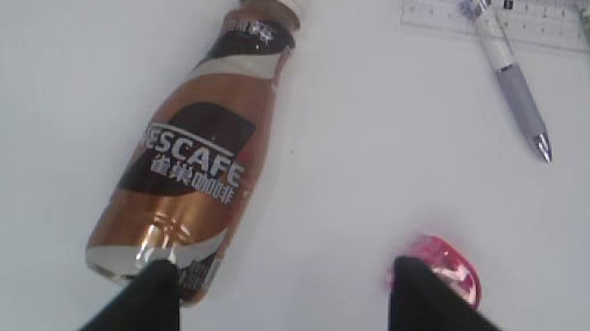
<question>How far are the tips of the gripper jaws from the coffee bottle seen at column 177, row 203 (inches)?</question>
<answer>4.9 inches</answer>
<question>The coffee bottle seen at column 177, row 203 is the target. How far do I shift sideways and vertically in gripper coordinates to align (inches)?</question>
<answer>left 1.7 inches; down 1.3 inches</answer>
